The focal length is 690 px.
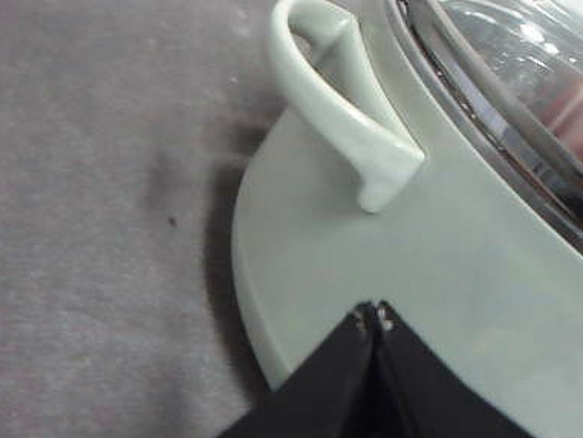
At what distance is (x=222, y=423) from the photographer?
240 millimetres

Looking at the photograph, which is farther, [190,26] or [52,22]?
[190,26]

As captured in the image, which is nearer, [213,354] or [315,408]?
[315,408]

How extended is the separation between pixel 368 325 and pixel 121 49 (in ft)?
0.946

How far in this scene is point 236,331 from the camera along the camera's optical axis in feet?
0.884

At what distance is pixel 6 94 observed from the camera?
30.3cm

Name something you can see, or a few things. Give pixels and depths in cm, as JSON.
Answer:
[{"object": "steamer", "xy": [484, 277], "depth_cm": 18.3}]

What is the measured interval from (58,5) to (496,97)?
268 millimetres

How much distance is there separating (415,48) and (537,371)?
0.317 ft

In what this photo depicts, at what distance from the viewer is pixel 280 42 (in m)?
0.190

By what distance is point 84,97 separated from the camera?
0.326 meters

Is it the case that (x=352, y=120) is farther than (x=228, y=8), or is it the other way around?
(x=228, y=8)

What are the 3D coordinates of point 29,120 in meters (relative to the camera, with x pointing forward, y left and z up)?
(0.299, 0.106, 0.041)

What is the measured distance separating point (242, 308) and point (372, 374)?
152mm

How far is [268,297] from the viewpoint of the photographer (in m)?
0.244

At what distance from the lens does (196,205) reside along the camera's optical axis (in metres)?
0.309

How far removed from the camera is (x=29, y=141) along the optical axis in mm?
290

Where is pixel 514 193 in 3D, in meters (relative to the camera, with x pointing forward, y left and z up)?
(0.172, -0.057, 0.006)
